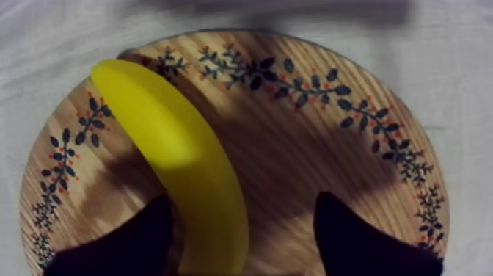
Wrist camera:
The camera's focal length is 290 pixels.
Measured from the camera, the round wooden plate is 14 centimeters away.
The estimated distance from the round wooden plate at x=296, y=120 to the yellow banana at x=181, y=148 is 6 centimeters.
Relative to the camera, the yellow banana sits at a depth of 11 centimeters.
